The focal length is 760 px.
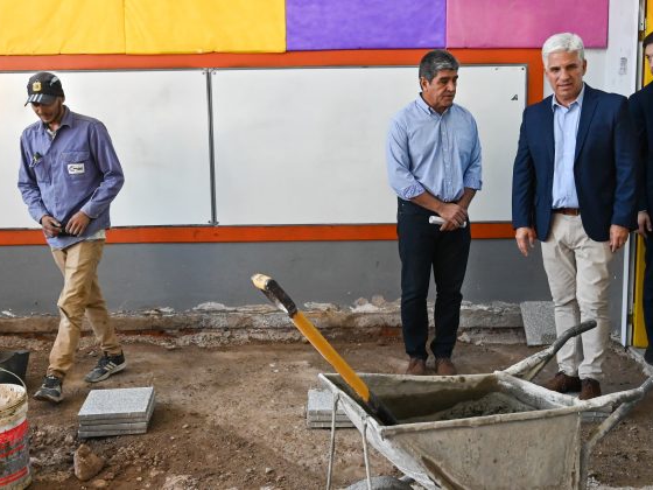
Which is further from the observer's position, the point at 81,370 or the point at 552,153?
the point at 81,370

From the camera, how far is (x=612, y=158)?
4118mm

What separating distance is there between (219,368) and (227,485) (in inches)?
70.2

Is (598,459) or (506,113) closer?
(598,459)

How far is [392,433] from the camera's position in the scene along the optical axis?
7.89ft

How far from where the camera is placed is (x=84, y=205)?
467 cm

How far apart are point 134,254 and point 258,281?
12.5 ft

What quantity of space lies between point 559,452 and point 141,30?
436 centimetres

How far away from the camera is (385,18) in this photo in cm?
558

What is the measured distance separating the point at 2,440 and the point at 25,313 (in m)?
2.75

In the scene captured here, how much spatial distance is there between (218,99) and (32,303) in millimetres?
2177

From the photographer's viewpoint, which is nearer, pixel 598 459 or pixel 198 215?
pixel 598 459

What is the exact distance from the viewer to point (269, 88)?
570 centimetres

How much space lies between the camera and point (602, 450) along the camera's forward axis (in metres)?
3.82

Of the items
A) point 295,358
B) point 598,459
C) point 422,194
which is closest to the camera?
point 598,459

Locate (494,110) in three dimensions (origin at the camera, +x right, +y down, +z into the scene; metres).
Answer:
(1.26, -1.00, 5.65)

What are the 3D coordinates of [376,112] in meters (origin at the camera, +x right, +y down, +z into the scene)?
(0.37, -1.00, 5.71)

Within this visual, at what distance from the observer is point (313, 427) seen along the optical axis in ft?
13.7

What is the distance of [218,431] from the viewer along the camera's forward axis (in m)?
4.22

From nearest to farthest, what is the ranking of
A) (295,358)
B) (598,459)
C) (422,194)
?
(598,459) < (422,194) < (295,358)

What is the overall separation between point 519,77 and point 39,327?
415 centimetres

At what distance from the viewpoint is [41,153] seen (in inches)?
186

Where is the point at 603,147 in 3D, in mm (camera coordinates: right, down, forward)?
(1491, -524, 4079)
